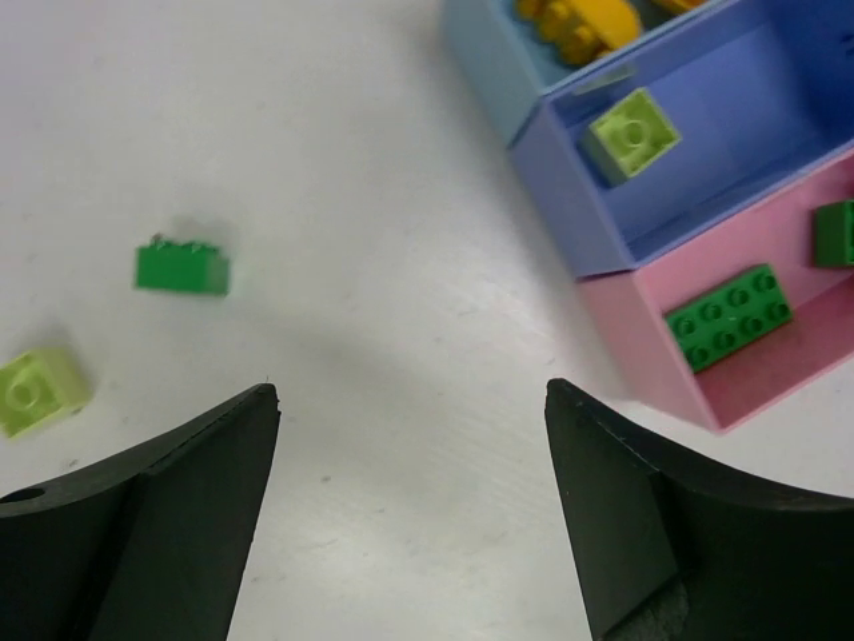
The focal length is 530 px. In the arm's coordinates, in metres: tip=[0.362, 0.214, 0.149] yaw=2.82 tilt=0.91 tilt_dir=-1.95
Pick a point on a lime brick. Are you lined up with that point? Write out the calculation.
Lime brick: pixel (43, 383)
Where the gripper would land, going straight down: (404, 371)
Offset right in the picture ~ -0.167 m
Offset up in the picture ~ -0.001 m
Picture right, in the arm's axes = (cos(yaw), sin(yaw)) = (cos(2.82), sin(2.82)) = (-0.949, 0.316)
Picture up, in the arm's axes = (-sin(yaw), cos(yaw)) = (-0.316, -0.949)
Move = offset right * picture right + offset up * picture up = -0.167 * (-0.949, 0.316) + (-0.001) * (-0.316, -0.949) = (0.159, -0.052) m
New position = tip + move = (0.362, 0.214) + (0.159, -0.052) = (0.521, 0.162) m
Distance to move = sqrt(0.159**2 + (-0.052)**2) = 0.167 m
Lined up (within 0.02 m)? 0.167 >= 0.02, so no
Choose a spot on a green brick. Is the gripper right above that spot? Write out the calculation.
Green brick: pixel (745, 307)
Where the gripper would land, going straight down: (404, 371)
Offset right in the picture ~ 0.174 m
Offset up in the picture ~ 0.029 m
Picture right, in the arm's axes = (cos(yaw), sin(yaw)) = (cos(2.82), sin(2.82)) = (-0.949, 0.316)
Picture up, in the arm's axes = (-sin(yaw), cos(yaw)) = (-0.316, -0.949)
Move = offset right * picture right + offset up * picture up = 0.174 * (-0.949, 0.316) + 0.029 * (-0.316, -0.949) = (-0.174, 0.027) m
New position = tip + move = (0.362, 0.214) + (-0.174, 0.027) = (0.188, 0.241) m
Distance to move = sqrt((-0.174)**2 + 0.027**2) = 0.176 m
Lined up (within 0.02 m)? 0.176 >= 0.02, so no
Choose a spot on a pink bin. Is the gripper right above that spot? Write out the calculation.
Pink bin: pixel (630, 303)
Where the gripper would land, going straight down: (404, 371)
Offset right in the picture ~ 0.094 m
Offset up in the picture ~ 0.029 m
Picture right, in the arm's axes = (cos(yaw), sin(yaw)) = (cos(2.82), sin(2.82)) = (-0.949, 0.316)
Picture up, in the arm's axes = (-sin(yaw), cos(yaw)) = (-0.316, -0.949)
Move = offset right * picture right + offset up * picture up = 0.094 * (-0.949, 0.316) + 0.029 * (-0.316, -0.949) = (-0.098, 0.002) m
New position = tip + move = (0.362, 0.214) + (-0.098, 0.002) = (0.264, 0.216) m
Distance to move = sqrt((-0.098)**2 + 0.002**2) = 0.098 m
Lined up (within 0.02 m)? 0.098 >= 0.02, so no
